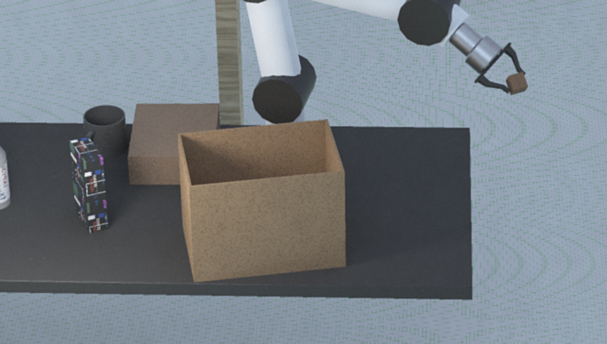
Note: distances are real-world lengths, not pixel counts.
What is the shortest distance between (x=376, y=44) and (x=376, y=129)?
1776mm

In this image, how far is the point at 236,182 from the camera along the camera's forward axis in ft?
14.428

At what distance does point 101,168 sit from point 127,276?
23.0cm

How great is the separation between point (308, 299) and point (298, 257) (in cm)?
115.2

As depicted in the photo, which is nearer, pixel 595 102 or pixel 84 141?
pixel 84 141

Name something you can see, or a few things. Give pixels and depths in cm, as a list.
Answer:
- box (162,140): 482.2 cm
- block (517,83): 461.3 cm

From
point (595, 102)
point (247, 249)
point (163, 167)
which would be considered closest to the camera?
point (247, 249)

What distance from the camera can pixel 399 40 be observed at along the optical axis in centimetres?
675.0

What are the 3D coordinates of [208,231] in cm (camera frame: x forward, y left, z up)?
(444.6, 18.3, -11.4)

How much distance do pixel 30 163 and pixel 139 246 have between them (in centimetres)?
40.8

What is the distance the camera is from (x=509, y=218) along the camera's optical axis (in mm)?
5941

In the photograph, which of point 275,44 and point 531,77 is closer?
point 275,44

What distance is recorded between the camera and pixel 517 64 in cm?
463.5

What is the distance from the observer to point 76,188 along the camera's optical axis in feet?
15.319

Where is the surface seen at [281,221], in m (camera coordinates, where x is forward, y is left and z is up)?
(4.461, 0.042, -0.096)

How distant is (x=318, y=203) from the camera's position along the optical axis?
14.603ft

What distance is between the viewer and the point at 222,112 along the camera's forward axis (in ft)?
19.970

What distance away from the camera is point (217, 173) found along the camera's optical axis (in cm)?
461.0
